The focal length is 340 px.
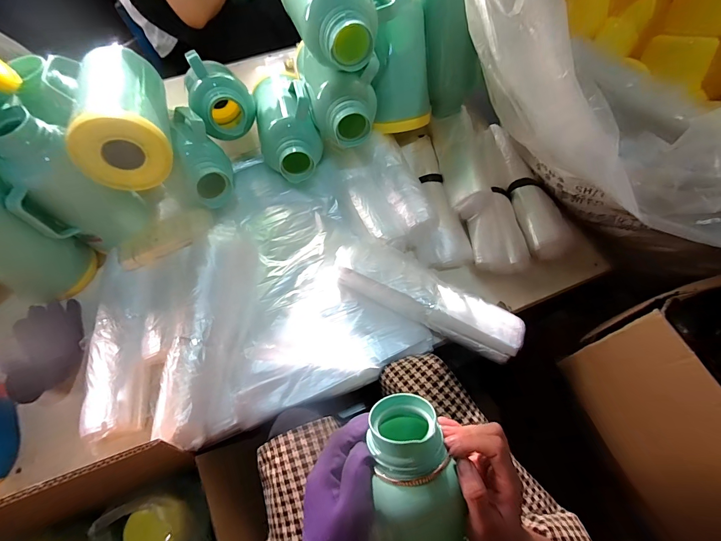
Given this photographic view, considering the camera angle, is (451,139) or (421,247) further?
(451,139)

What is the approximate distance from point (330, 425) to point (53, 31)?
1.805 metres

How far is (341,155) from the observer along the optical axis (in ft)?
2.349

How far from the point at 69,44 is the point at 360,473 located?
1892 mm

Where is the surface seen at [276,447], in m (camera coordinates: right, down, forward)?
(-0.116, 0.245, 0.468)

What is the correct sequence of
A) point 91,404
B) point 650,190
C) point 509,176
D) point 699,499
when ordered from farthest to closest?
point 509,176, point 91,404, point 699,499, point 650,190

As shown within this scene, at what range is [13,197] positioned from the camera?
502 millimetres

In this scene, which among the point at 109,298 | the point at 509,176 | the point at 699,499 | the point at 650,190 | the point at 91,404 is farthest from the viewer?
the point at 509,176

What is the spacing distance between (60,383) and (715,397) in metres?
0.908

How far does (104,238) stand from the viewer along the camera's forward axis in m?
0.636

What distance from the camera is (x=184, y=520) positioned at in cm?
47.9

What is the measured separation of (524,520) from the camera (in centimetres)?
42.9

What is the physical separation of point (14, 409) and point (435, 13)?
3.299 feet

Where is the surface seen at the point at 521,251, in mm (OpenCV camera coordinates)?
(291, -33, 612)

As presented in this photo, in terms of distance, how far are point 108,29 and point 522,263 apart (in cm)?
177.9

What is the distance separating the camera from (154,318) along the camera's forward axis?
0.562m

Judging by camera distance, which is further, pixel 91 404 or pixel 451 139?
pixel 451 139

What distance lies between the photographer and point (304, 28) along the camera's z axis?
54.1 cm

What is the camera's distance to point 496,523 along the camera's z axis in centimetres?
31.5

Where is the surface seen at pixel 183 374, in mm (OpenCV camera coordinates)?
(-261, 153, 499)

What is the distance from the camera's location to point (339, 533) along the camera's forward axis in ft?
1.007

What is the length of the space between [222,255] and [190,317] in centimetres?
11.5

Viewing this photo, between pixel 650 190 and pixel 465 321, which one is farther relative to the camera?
pixel 465 321
